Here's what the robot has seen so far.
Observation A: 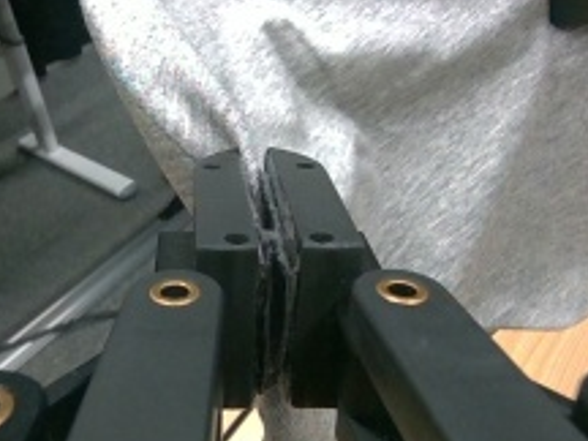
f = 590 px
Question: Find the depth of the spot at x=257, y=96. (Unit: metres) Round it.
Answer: Approx. 0.16 m.

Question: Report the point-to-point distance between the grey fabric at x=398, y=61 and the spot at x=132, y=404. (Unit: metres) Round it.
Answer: Approx. 0.15 m.

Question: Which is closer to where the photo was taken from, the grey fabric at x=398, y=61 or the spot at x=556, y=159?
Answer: The grey fabric at x=398, y=61.

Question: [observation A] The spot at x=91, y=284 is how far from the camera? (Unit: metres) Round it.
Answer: Approx. 1.39 m.

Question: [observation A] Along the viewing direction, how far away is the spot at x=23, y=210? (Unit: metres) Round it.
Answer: Approx. 1.61 m.

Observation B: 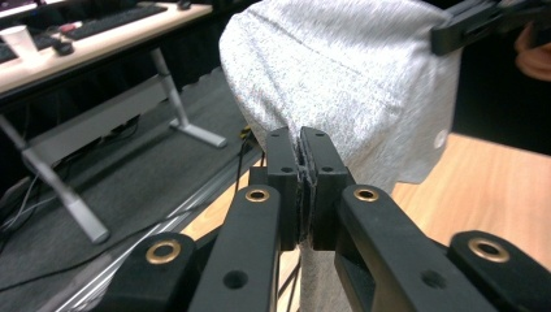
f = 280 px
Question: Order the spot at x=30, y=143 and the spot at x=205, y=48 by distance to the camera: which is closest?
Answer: The spot at x=30, y=143.

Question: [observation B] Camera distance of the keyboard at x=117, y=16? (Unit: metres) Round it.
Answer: Approx. 1.27 m.

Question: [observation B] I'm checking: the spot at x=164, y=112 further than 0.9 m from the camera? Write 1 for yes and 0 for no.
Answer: 1

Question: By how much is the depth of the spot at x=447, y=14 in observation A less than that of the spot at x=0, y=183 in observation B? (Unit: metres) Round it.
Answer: 1.35 m.

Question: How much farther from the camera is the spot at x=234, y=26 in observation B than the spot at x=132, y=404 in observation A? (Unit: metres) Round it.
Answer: 0.11 m.

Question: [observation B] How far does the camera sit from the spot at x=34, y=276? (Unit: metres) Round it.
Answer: Approx. 1.18 m.

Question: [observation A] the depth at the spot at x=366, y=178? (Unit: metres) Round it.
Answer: Approx. 0.19 m.

